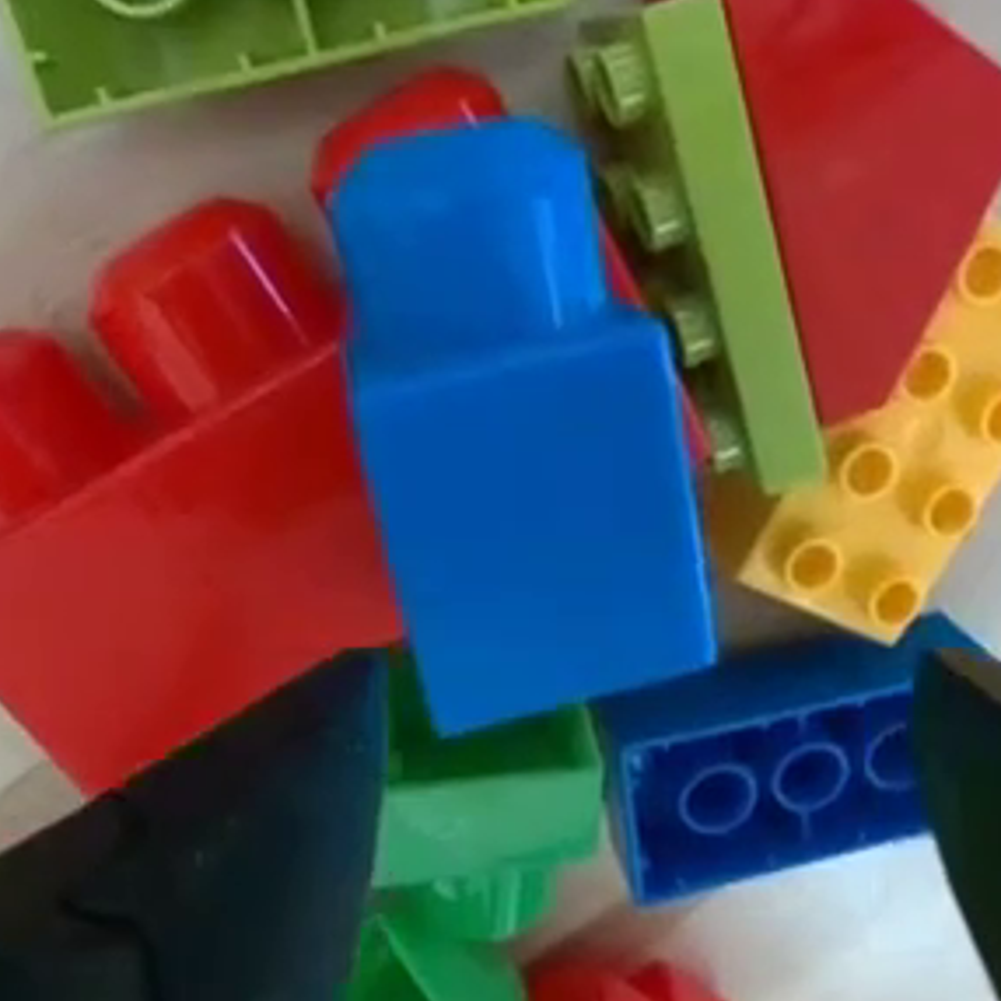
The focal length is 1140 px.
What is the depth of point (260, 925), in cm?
7.2
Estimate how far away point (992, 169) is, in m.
0.144
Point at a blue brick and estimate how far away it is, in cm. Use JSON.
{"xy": [754, 750], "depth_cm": 18.6}
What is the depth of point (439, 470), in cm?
11.2
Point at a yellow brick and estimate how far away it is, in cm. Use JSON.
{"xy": [841, 547], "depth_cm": 17.2}
